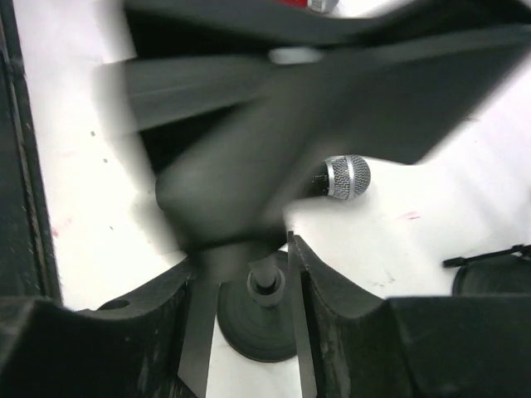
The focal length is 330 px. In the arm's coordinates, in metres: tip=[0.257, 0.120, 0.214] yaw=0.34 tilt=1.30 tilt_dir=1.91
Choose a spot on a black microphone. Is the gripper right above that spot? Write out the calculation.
Black microphone: at (342, 177)
Where the gripper would land: (256, 264)
Error right in the picture ~ 0.086 m
Error up in the picture ~ 0.117 m
Picture right, in the arm's axes = (cos(yaw), sin(yaw)) = (cos(0.34), sin(0.34)) = (0.943, 0.333)
Picture up, in the arm's axes = (-sin(yaw), cos(yaw)) = (-0.333, 0.943)
Move = error right * picture right + error up * picture up = 0.086 * (0.943, 0.333) + 0.117 * (-0.333, 0.943) = (0.042, 0.139) m
New position = tip + move = (0.257, 0.120) + (0.042, 0.139) = (0.299, 0.259) m
Distance to move = sqrt(0.042**2 + 0.139**2) = 0.145 m
Lined up (within 0.02 m)? 0.145 >= 0.02, so no
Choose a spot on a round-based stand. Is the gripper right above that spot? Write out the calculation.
Round-based stand: at (257, 329)
Where the gripper would land: (256, 264)
Error right in the picture ~ -0.002 m
Error up in the picture ~ -0.028 m
Picture right, in the arm's axes = (cos(yaw), sin(yaw)) = (cos(0.34), sin(0.34)) = (0.943, 0.333)
Picture up, in the arm's axes = (-sin(yaw), cos(yaw)) = (-0.333, 0.943)
Move = error right * picture right + error up * picture up = -0.002 * (0.943, 0.333) + (-0.028) * (-0.333, 0.943) = (0.007, -0.027) m
New position = tip + move = (0.257, 0.120) + (0.007, -0.027) = (0.264, 0.093) m
Distance to move = sqrt(0.007**2 + (-0.027)**2) = 0.028 m
Lined up (within 0.02 m)? 0.028 >= 0.02, so no
